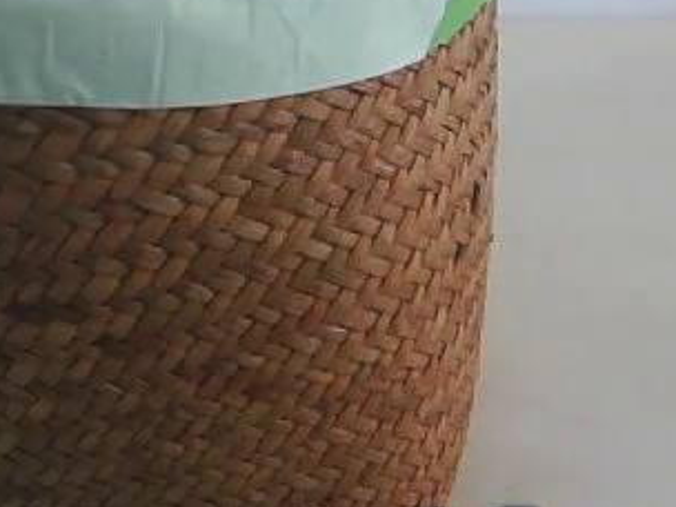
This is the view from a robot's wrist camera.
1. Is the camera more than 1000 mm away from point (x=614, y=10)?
No
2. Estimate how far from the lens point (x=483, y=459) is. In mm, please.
It's about 350 mm away.
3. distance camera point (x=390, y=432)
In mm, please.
It's 289 mm away.
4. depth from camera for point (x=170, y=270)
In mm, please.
Roughly 239 mm from the viewpoint.
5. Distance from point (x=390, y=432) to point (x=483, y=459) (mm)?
approx 73 mm
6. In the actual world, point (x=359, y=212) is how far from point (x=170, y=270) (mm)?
Looks like 43 mm.
